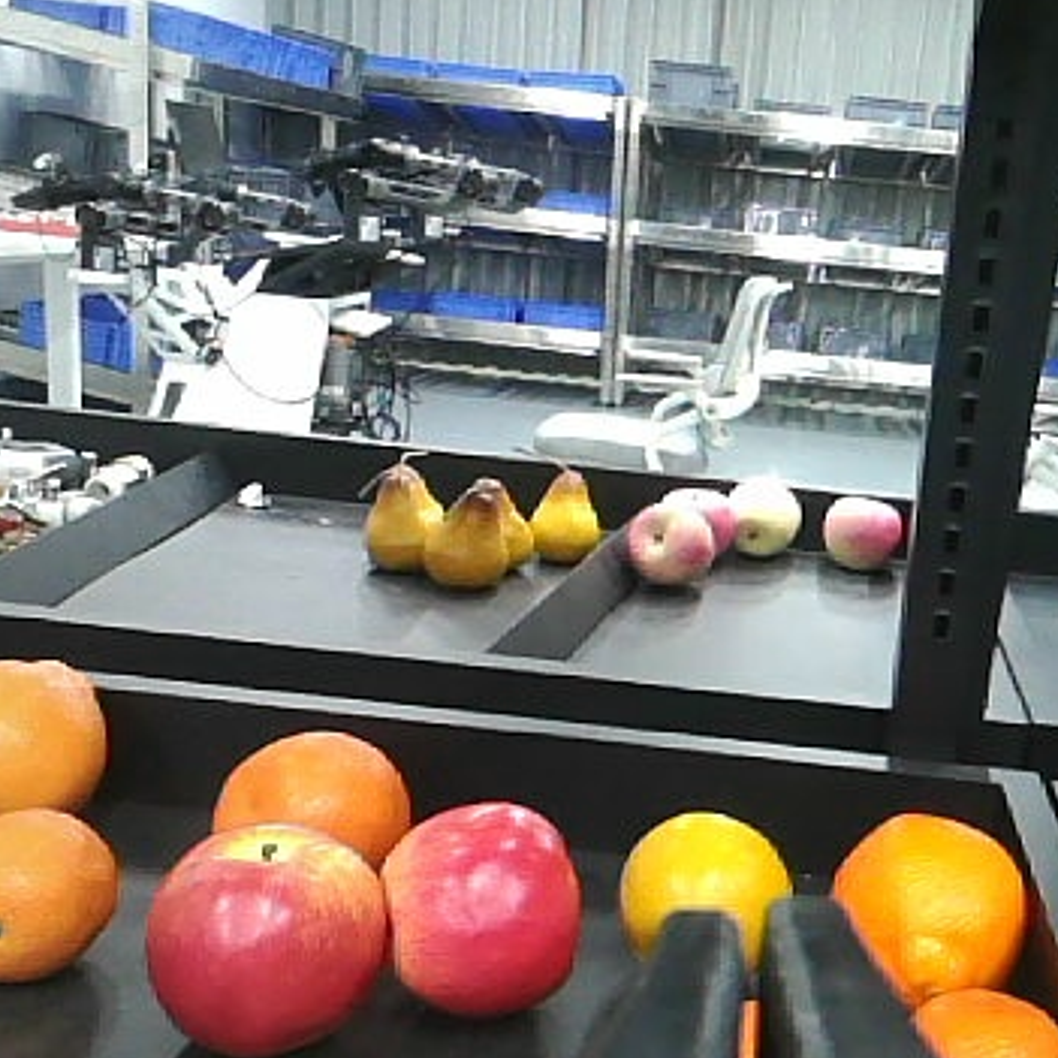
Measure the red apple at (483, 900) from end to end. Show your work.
True span: about 8.9 cm
Endpoints: (471, 807), (498, 1013)
Span in the image = sqrt((498 - 471)^2 + (1013 - 807)^2) = 208 px
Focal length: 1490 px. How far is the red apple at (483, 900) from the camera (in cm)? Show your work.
Distance from the camera = focal length * true span / span in the image = 1490 * 8.9 / 208 = 63.8 cm
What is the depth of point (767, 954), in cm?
11.4
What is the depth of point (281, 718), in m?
0.833
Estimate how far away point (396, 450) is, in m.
1.617
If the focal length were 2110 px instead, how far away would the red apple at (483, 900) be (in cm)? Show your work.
Distance from the camera = focal length * true span / span in the image = 2110 * 8.9 / 208 = 90.3 cm
